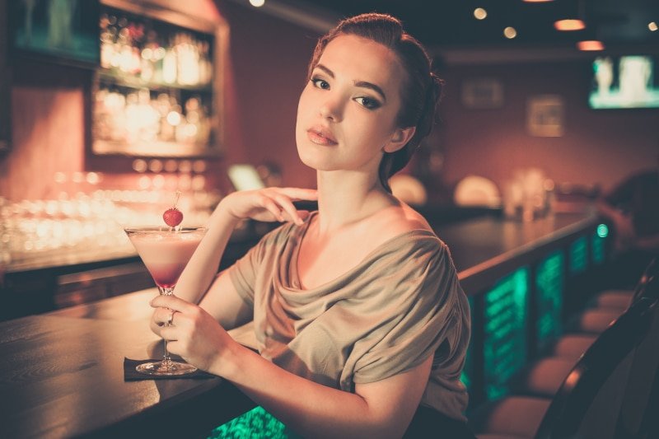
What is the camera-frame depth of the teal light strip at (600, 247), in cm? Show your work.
Edges: (600, 224), (598, 264)
Real size across the view ≈ 34.7 cm
Size in pixels = sqrt((600 - 598)^2 + (264 - 224)^2) = 40 px
Focal length ≈ 710 px
Distance = focal length * real size / size in pixels = 710 * 34.7 / 40 = 615.9 cm
